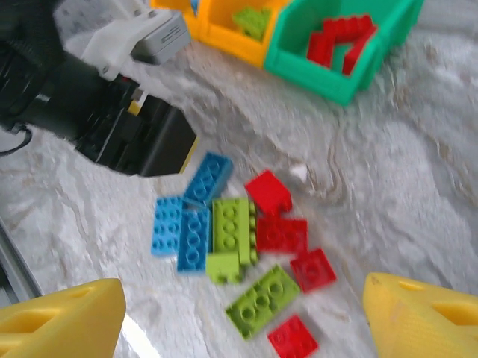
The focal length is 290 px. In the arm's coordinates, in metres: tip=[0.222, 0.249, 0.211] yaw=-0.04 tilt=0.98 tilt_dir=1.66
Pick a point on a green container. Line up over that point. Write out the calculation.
Green container: at (393, 16)
Where the gripper would land: (284, 325)
Offset right in the image ≈ 0.147 m
Offset up in the image ≈ 0.283 m
Image right, in the arm's axes = (cos(yaw), sin(yaw)) = (cos(-0.04), sin(-0.04)) = (0.999, -0.040)
Image up, in the arm's axes = (-sin(yaw), cos(yaw)) = (0.040, 0.999)
Move = offset right × image right + offset up × image up = 0.147 × (0.999, -0.040) + 0.283 × (0.040, 0.999) = (0.158, 0.277) m
Goal = tip + move = (0.222, 0.249) + (0.158, 0.277) = (0.380, 0.526) m
Distance to move = √(0.158² + 0.277²) = 0.319 m
Already lined up (within 0.02 m)? 0.319 ≥ 0.02, so no
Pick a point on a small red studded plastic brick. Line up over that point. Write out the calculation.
Small red studded plastic brick: at (314, 274)
Where the gripper would land: (284, 325)
Offset right in the image ≈ 0.031 m
Offset up in the image ≈ 0.040 m
Image right, in the arm's axes = (cos(yaw), sin(yaw)) = (cos(-0.04), sin(-0.04)) = (0.999, -0.040)
Image up, in the arm's axes = (-sin(yaw), cos(yaw)) = (0.040, 0.999)
Move = offset right × image right + offset up × image up = 0.031 × (0.999, -0.040) + 0.040 × (0.040, 0.999) = (0.033, 0.039) m
Goal = tip + move = (0.222, 0.249) + (0.033, 0.039) = (0.255, 0.288) m
Distance to move = √(0.033² + 0.039²) = 0.051 m
Already lined up (within 0.02 m)? 0.051 ≥ 0.02, so no
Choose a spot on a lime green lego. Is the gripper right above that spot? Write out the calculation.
Lime green lego: at (276, 290)
Where the gripper would land: (284, 325)
Offset right in the image ≈ -0.004 m
Offset up in the image ≈ 0.029 m
Image right, in the arm's axes = (cos(yaw), sin(yaw)) = (cos(-0.04), sin(-0.04)) = (0.999, -0.040)
Image up, in the arm's axes = (-sin(yaw), cos(yaw)) = (0.040, 0.999)
Move = offset right × image right + offset up × image up = -0.004 × (0.999, -0.040) + 0.029 × (0.040, 0.999) = (-0.003, 0.029) m
Goal = tip + move = (0.222, 0.249) + (-0.003, 0.029) = (0.219, 0.278) m
Distance to move = √((-0.003)² + 0.029²) = 0.029 m
Lined up (within 0.02 m)? 0.029 ≥ 0.02, so no
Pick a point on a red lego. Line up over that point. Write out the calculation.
Red lego: at (272, 198)
Where the gripper would land: (284, 325)
Offset right in the image ≈ 0.000 m
Offset up in the image ≈ 0.113 m
Image right, in the arm's axes = (cos(yaw), sin(yaw)) = (cos(-0.04), sin(-0.04)) = (0.999, -0.040)
Image up, in the arm's axes = (-sin(yaw), cos(yaw)) = (0.040, 0.999)
Move = offset right × image right + offset up × image up = 0.000 × (0.999, -0.040) + 0.113 × (0.040, 0.999) = (0.005, 0.113) m
Goal = tip + move = (0.222, 0.249) + (0.005, 0.113) = (0.227, 0.362) m
Distance to move = √(0.005² + 0.113²) = 0.113 m
Already lined up (within 0.02 m)? 0.113 ≥ 0.02, so no
